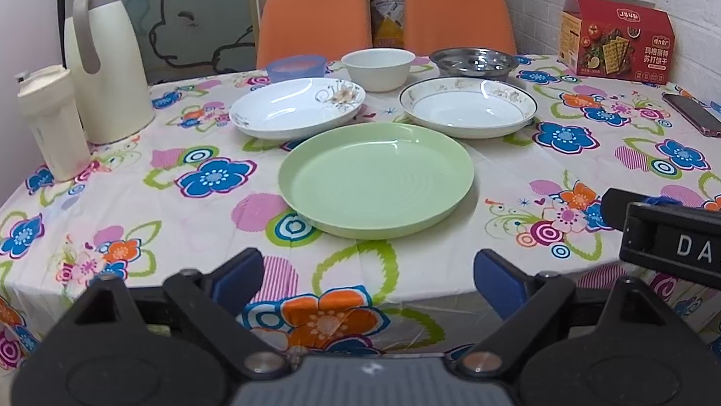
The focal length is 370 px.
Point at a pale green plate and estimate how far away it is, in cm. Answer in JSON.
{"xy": [362, 181], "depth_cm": 35.4}
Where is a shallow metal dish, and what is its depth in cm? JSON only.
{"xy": [495, 68], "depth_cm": 57.0}
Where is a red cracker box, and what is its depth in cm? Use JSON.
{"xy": [612, 37], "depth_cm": 57.3}
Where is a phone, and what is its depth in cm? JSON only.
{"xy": [687, 106], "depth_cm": 47.4}
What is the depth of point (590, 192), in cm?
31.6
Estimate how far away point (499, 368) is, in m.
0.058
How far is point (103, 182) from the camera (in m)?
0.366
